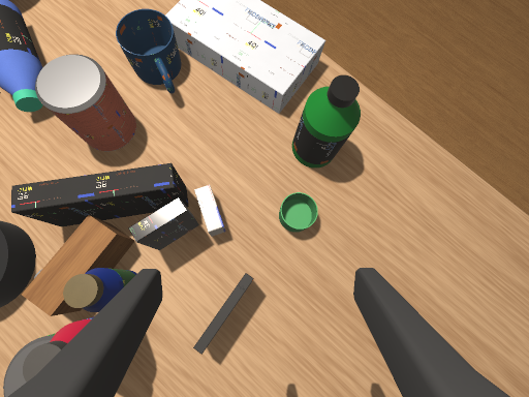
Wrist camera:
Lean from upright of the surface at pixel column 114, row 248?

1 degree

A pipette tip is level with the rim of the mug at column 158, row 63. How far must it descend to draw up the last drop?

6 cm

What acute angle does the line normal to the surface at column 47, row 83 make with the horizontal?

90 degrees

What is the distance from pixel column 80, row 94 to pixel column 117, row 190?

11 cm

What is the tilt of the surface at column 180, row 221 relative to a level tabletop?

89 degrees

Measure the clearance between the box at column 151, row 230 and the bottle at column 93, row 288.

4 cm

